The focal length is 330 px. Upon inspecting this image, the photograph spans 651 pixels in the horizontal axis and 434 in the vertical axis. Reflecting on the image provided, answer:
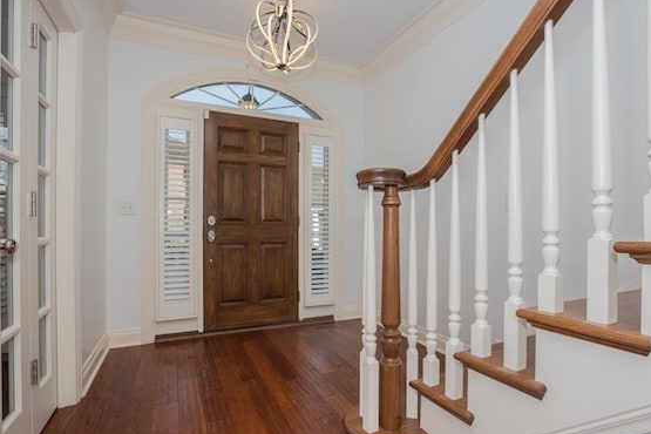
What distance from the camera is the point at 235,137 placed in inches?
124

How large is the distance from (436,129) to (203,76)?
6.87ft

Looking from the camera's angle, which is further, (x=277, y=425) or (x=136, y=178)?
(x=136, y=178)

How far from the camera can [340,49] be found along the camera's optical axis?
3.28m

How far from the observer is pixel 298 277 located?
335cm

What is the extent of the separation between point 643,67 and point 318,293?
9.35 feet

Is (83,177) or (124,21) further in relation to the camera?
(124,21)

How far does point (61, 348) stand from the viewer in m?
1.78

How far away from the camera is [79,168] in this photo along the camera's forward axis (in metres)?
1.90

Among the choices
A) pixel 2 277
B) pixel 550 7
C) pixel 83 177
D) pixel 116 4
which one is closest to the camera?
pixel 550 7

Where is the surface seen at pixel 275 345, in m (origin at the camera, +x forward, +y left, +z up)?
(2.72, 0.41, -1.06)

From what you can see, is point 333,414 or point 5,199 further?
point 333,414

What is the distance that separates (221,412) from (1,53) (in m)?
1.81

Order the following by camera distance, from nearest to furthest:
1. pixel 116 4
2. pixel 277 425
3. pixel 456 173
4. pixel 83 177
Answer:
pixel 456 173 → pixel 277 425 → pixel 83 177 → pixel 116 4

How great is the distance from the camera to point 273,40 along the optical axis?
88.6 inches

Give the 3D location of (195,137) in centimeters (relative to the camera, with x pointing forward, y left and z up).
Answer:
(300, 114, 69)

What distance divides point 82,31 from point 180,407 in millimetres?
2145

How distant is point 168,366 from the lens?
2.32 m

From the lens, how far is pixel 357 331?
10.2 ft

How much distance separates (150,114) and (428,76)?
233 cm

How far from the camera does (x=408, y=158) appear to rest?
116 inches

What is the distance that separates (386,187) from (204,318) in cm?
240

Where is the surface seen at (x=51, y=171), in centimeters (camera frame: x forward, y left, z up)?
(176, 139, 23)
